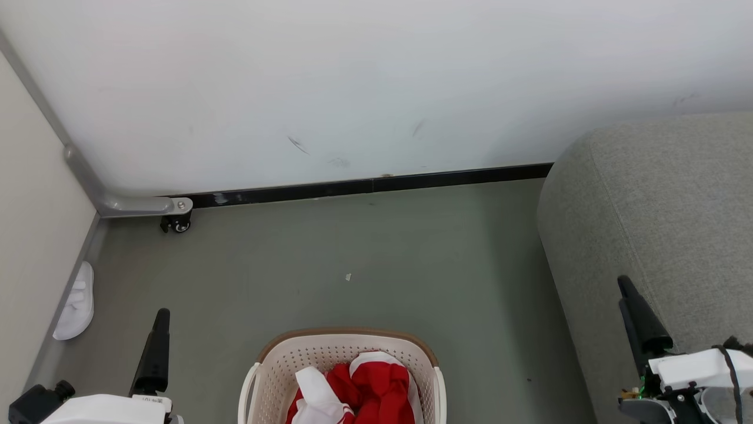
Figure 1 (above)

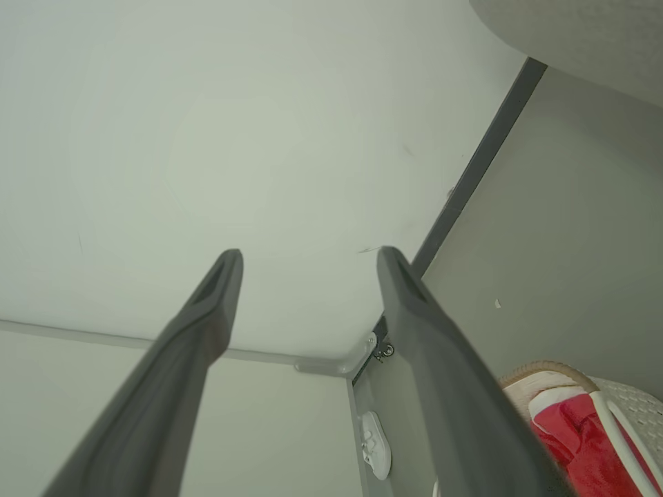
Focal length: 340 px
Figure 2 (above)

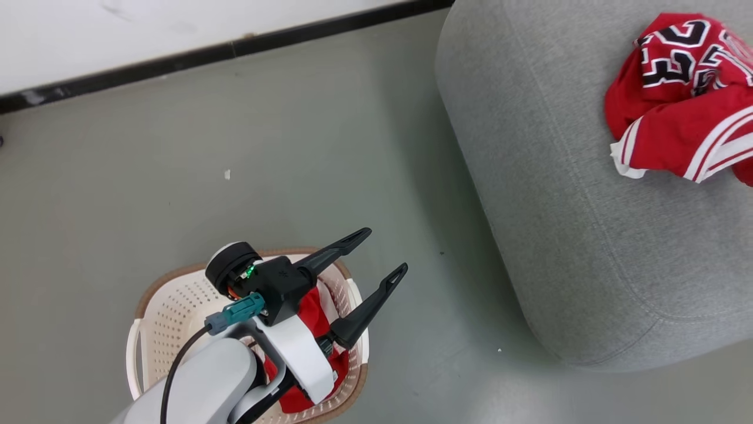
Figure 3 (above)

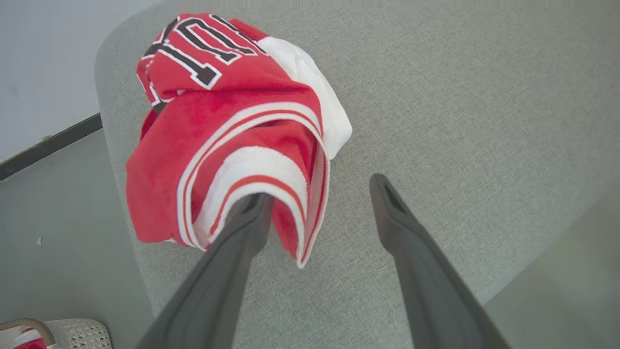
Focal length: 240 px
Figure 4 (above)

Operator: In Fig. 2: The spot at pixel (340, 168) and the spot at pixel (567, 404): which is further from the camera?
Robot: spot at pixel (340, 168)
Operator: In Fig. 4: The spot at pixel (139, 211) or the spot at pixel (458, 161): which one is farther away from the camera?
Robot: spot at pixel (458, 161)
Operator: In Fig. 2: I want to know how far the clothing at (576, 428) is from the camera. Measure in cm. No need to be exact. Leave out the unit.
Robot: 39
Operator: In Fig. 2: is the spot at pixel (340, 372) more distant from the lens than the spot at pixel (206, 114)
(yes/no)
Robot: yes
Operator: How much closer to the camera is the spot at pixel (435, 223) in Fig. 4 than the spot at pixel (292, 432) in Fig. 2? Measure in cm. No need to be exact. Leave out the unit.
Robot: 70
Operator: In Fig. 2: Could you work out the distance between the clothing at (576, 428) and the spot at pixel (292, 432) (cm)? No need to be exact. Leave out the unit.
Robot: 68
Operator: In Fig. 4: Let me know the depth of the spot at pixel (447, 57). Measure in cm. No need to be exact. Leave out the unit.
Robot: 25
